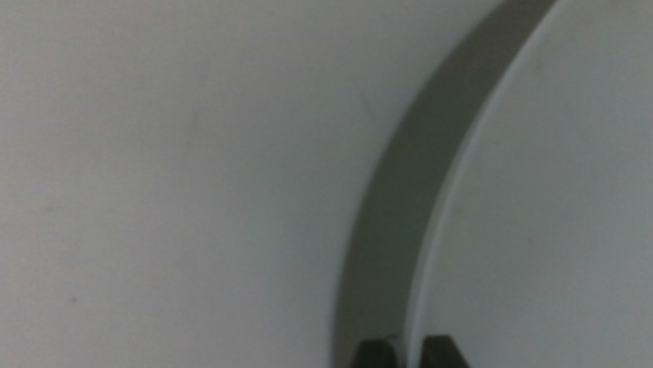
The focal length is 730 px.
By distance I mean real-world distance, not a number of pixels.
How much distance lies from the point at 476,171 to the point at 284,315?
0.173ft

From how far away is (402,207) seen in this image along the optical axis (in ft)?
0.544

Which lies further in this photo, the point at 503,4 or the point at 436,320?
the point at 503,4

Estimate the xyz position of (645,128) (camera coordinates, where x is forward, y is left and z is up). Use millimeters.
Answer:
(159, -71, 13)

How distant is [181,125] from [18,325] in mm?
52

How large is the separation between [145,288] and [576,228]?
0.093 metres

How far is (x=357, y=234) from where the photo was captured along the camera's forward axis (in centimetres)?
16.4

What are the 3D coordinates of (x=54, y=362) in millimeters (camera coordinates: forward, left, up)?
(155, 56, -37)

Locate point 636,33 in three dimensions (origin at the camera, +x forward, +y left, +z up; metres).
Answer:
(0.158, -0.068, 0.033)

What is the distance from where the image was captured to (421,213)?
0.167m

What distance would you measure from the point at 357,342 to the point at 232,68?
66mm

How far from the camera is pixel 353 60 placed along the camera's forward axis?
164mm

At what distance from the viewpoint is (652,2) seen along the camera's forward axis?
0.159m

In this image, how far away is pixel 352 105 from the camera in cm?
16.4

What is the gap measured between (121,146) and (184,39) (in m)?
0.026

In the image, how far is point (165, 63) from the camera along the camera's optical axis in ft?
0.518

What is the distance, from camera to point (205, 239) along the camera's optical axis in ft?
0.523

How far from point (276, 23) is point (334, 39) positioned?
0.013m

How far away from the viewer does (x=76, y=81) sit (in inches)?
6.11
